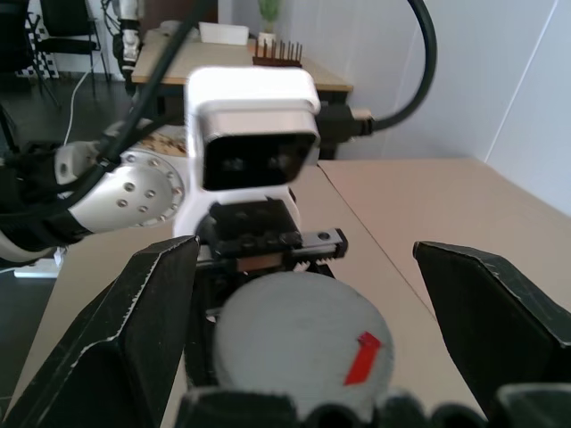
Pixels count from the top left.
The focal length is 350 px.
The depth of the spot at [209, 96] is 5 in.
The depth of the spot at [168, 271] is 3 in.
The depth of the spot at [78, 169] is 8 in.
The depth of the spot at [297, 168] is 6 in.
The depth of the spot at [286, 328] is 4 in.
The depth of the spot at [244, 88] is 5 in.
